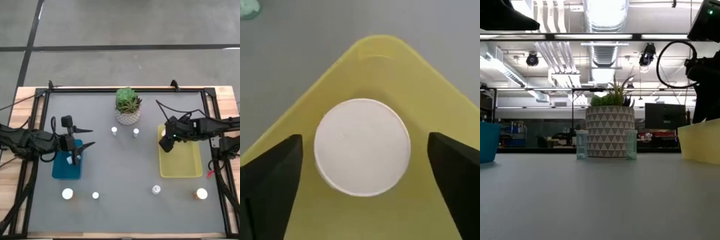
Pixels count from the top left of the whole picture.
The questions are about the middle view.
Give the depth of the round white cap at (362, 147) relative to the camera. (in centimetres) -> 11.5 centimetres
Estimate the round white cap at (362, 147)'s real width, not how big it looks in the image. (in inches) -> 1.8 inches
